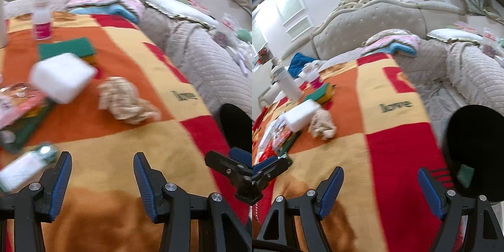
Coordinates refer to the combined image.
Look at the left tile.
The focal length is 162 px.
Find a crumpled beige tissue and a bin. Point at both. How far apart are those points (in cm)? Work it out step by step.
Crumpled beige tissue: at (126, 101), depth ≈ 20.0 cm
Bin: at (241, 128), depth ≈ 33.7 cm
Gap in the image plane ≈ 37.3 cm
Depth gap = 33.7 - 20.0 = 13.7 cm
Distance = √(gap in the image plane² + depth gap²) = √(37.3² + 13.7²) = 39.7 cm
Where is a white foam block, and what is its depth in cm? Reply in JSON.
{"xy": [62, 77], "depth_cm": 17.7}
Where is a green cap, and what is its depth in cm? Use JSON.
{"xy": [47, 152], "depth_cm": 15.2}
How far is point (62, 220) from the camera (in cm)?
13.3
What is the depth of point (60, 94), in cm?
17.9
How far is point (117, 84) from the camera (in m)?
0.21
